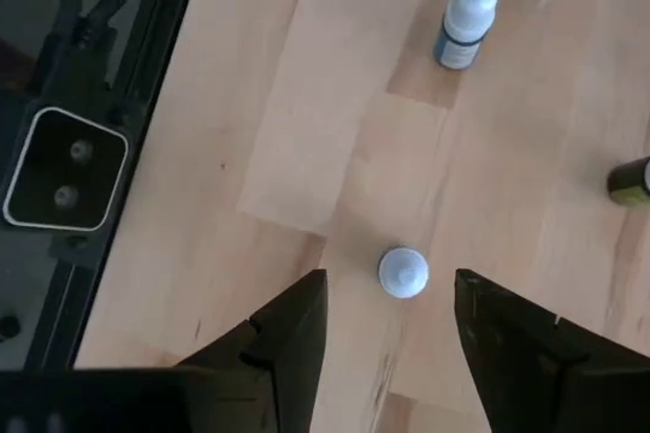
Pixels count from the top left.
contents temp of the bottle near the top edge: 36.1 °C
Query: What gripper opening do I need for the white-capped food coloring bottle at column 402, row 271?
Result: approximately 1.8 centimetres
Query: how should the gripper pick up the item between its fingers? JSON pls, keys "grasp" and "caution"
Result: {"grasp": "center over it and close the fingers on opposite sides", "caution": "close gently so it doesn't tip or get squeezed"}
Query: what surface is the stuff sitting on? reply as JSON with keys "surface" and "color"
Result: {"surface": "wood tabletop or floor with visible plank seams", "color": "light tan"}
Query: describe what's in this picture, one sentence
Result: A top-down view of a light wood surface with a white-topped round object between two black gripper fingers, a white-capped bottle at the top, a dark and green object at the right edge, and black equipment on the left.
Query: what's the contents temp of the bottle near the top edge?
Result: 36.1 °C
